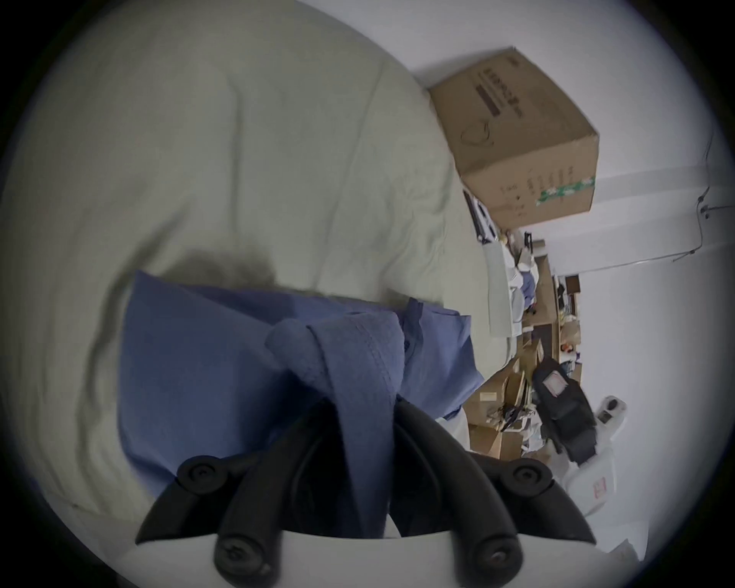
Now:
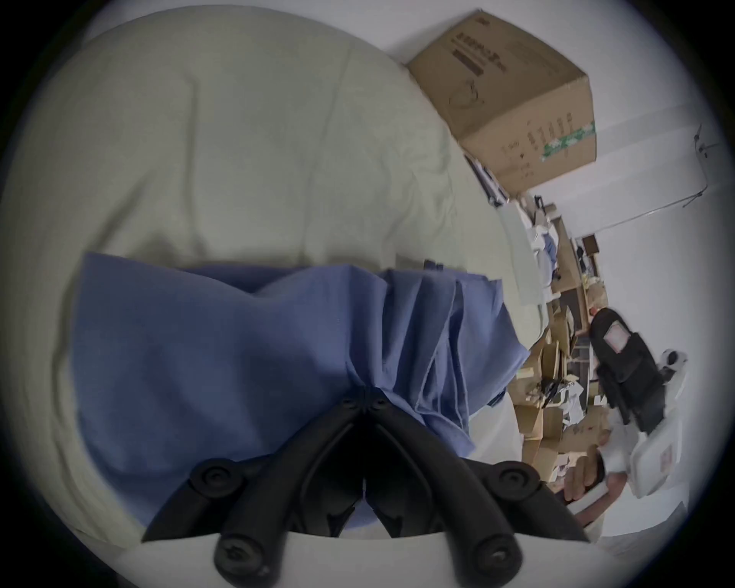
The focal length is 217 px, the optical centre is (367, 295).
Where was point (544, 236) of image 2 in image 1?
[525, 274]
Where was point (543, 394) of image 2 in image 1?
[503, 418]
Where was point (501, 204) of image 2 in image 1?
[489, 242]
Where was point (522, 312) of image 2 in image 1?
[488, 343]
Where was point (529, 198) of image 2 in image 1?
[519, 235]
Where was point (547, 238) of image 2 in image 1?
[527, 276]
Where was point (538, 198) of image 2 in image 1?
[527, 234]
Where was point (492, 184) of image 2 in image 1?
[484, 221]
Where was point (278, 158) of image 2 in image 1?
[306, 194]
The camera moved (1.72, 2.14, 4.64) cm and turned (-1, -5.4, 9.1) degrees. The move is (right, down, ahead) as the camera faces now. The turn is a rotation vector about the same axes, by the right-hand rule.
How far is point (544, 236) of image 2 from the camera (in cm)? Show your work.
In image 1: (525, 274)
Lens distortion: too large to triangulate
Estimated depth ≈ 70.2 cm
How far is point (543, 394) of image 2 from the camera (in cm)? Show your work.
In image 1: (503, 418)
Lens distortion: too large to triangulate
Estimated depth ≈ 78.1 cm
